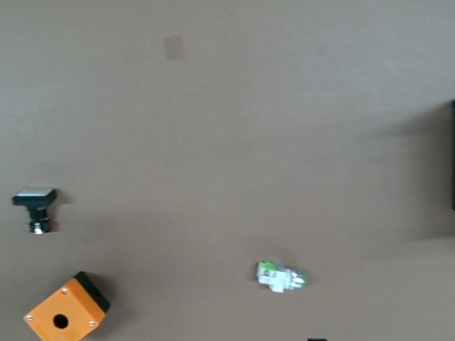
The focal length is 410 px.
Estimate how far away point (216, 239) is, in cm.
58.3
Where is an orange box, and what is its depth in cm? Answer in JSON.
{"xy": [71, 313], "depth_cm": 54.0}
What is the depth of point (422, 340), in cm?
60.0
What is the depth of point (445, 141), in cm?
55.1
